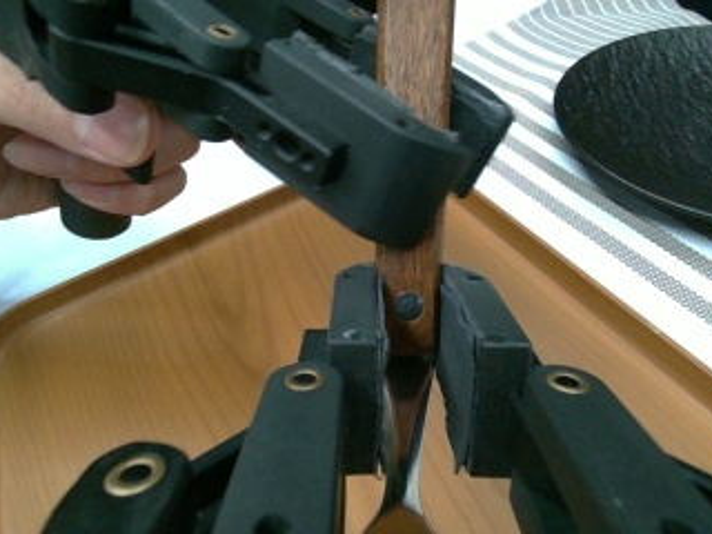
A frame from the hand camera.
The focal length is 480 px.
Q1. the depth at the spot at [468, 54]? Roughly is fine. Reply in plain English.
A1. In this image, the depth of the spot at [468, 54] is roughly 398 millimeters.

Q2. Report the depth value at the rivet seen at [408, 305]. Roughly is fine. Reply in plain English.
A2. The estimated depth of the rivet seen at [408, 305] from the camera is 89 millimeters.

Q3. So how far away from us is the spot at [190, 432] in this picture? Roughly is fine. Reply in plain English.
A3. Relative to the camera, the spot at [190, 432] sits at a depth of 201 millimeters.

